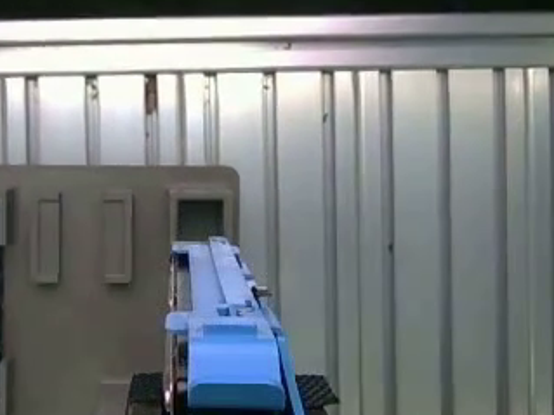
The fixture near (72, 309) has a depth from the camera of 0.45 meters.
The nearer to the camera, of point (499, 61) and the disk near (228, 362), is the disk near (228, 362).
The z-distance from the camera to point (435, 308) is 0.50 meters.
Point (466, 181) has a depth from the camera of 0.50 meters.
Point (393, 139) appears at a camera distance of 0.48 meters.
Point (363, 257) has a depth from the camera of 0.49 meters.
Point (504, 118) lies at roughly 0.50 meters from the camera.
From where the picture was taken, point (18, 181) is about 0.43 meters away.
